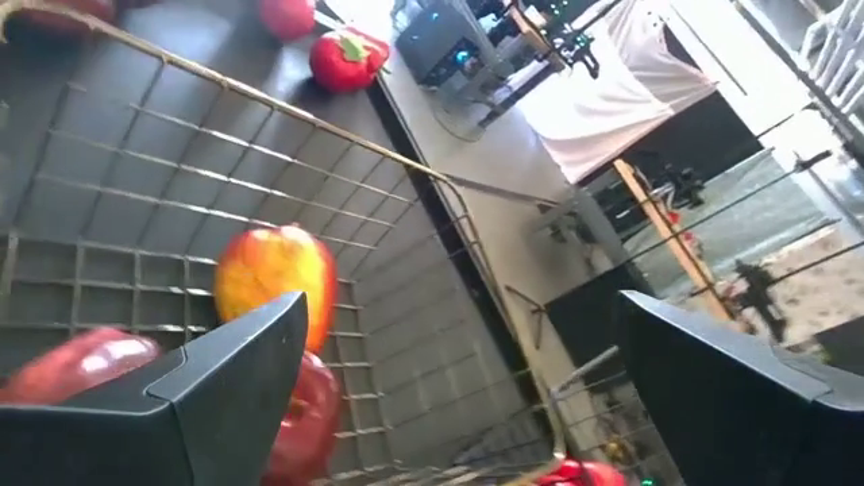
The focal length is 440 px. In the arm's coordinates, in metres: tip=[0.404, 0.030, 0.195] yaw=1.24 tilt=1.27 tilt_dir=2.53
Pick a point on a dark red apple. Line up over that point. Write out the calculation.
Dark red apple: at (95, 367)
Where the gripper would land: below the image
Error right in the image ≈ -0.064 m
Error up in the image ≈ 0.030 m
Image right, in the arm's axes = (cos(yaw), sin(yaw)) = (cos(1.24), sin(1.24)) = (0.325, 0.946)
Image up, in the arm's axes = (-sin(yaw), cos(yaw)) = (-0.946, 0.325)
Move = error right × image right + error up × image up = -0.064 × (0.325, 0.946) + 0.030 × (-0.946, 0.325) = (-0.049, -0.051) m
New position = tip + move = (0.404, 0.030) + (-0.049, -0.051) = (0.355, -0.021) m
Distance to move = √((-0.049)² + (-0.051)²) = 0.071 m
Lined up before moving (within 0.02 m)? 0.071 ≥ 0.02, so no
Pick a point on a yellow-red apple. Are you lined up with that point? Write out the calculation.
Yellow-red apple: at (273, 282)
Where the gripper would land: below the image
Error right in the image ≈ -0.007 m
Error up in the image ≈ 0.104 m
Image right, in the arm's axes = (cos(yaw), sin(yaw)) = (cos(1.24), sin(1.24)) = (0.325, 0.946)
Image up, in the arm's axes = (-sin(yaw), cos(yaw)) = (-0.946, 0.325)
Move = error right × image right + error up × image up = -0.007 × (0.325, 0.946) + 0.104 × (-0.946, 0.325) = (-0.101, 0.027) m
New position = tip + move = (0.404, 0.030) + (-0.101, 0.027) = (0.303, 0.057) m
Distance to move = √((-0.101)² + 0.027²) = 0.105 m
Lined up (within 0.02 m)? 0.105 ≥ 0.02, so no
